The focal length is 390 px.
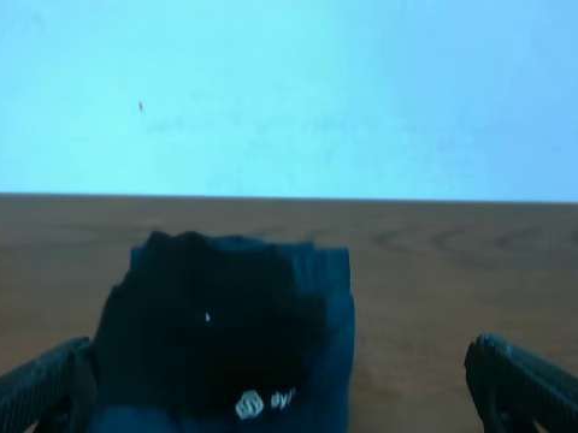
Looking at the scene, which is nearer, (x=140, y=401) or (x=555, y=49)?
(x=140, y=401)

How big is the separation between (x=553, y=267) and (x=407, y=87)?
13.84 inches

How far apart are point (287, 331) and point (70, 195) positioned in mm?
502

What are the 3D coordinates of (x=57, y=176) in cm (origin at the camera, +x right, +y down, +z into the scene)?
(-39.3, -6.8, 65.6)

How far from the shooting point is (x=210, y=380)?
34.4cm

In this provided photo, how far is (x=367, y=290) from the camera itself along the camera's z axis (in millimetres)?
546

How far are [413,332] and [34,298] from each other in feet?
1.64

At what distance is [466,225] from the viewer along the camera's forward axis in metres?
0.66

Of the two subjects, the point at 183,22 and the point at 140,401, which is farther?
the point at 183,22

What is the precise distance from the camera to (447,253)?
23.92 inches

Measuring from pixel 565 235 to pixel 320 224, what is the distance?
0.41m

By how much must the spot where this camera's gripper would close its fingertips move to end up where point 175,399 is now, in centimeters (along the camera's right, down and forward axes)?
(-9.8, 12.7, 24.4)

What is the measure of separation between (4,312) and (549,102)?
818mm

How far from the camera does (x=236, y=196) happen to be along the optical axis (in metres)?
0.69

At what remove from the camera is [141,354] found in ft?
1.15

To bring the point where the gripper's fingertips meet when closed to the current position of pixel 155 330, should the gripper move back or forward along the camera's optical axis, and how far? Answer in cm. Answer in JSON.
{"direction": "forward", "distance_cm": 26.5}

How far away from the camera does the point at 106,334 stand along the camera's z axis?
14.05 inches

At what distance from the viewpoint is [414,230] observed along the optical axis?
25.33 inches

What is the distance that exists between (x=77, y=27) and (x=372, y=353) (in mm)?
561

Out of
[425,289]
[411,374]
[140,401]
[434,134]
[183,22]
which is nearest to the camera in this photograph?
[140,401]

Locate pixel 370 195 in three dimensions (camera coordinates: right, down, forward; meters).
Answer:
(0.143, -0.037, 0.692)

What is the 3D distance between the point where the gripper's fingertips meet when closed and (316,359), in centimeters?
31.3

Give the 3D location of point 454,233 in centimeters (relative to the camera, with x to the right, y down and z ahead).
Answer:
(27.0, 2.9, 64.0)

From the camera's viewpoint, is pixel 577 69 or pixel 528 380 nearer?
pixel 528 380

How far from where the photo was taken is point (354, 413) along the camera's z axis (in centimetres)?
41.8

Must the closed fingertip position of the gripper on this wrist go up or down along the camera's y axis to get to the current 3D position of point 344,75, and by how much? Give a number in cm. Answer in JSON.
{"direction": "up", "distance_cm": 23.4}

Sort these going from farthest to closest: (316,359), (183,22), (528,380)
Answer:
(183,22), (316,359), (528,380)
